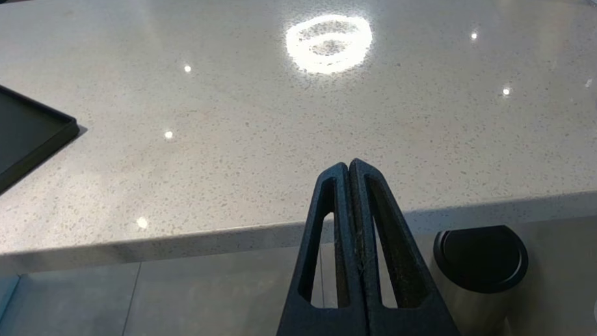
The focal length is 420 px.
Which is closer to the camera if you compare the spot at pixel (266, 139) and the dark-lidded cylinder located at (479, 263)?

spot at pixel (266, 139)

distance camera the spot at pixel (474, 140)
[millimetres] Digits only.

409

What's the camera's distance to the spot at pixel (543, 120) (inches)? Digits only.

16.4

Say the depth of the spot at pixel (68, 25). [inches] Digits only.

28.6

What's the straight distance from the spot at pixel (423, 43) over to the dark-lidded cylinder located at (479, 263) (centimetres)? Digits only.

54.5

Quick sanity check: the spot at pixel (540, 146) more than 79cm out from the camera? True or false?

False.

